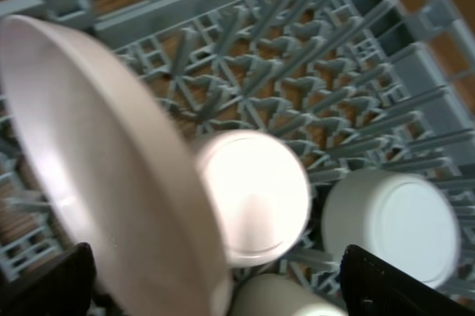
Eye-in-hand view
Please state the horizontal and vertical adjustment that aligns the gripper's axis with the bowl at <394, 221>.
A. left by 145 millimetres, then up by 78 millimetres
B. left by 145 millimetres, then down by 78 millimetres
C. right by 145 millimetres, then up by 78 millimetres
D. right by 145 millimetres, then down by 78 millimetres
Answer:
D.
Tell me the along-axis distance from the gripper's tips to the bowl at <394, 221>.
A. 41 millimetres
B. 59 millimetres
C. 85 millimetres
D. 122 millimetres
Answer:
D.
